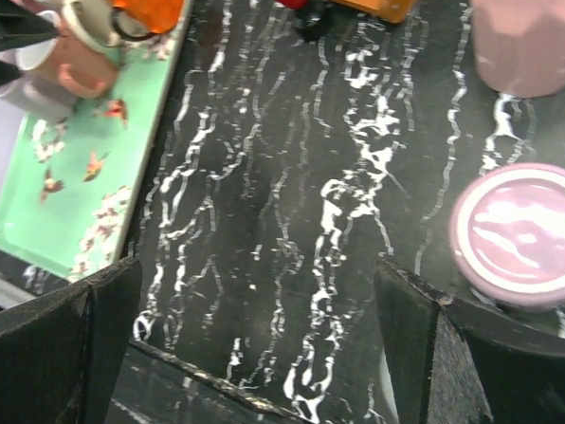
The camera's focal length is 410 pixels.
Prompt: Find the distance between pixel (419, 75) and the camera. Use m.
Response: roughly 0.371 meters

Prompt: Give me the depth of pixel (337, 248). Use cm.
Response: roughly 37.4 centimeters

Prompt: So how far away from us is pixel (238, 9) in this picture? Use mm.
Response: roughly 501 millimeters

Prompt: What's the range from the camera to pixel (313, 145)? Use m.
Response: roughly 0.409 meters

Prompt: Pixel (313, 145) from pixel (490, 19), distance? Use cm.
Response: roughly 18.6 centimeters

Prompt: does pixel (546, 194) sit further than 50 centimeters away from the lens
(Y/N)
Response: N

